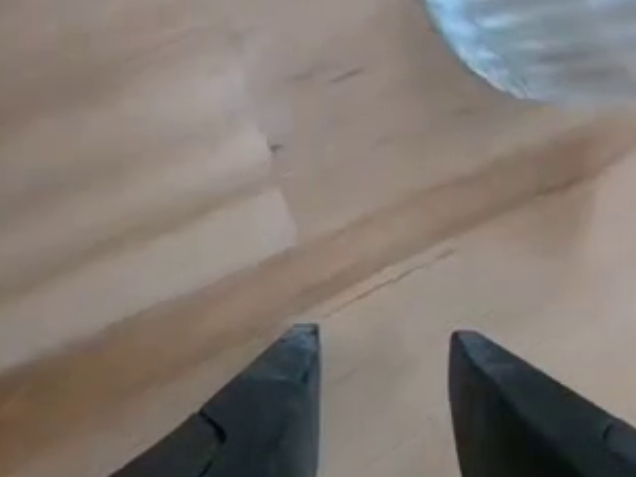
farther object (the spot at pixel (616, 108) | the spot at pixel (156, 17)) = The spot at pixel (616, 108).
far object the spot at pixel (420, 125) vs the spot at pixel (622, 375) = The spot at pixel (622, 375).
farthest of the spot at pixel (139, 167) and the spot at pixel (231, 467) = The spot at pixel (139, 167).
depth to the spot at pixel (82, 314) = 103 millimeters.
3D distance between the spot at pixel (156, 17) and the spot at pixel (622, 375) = 118 millimeters.
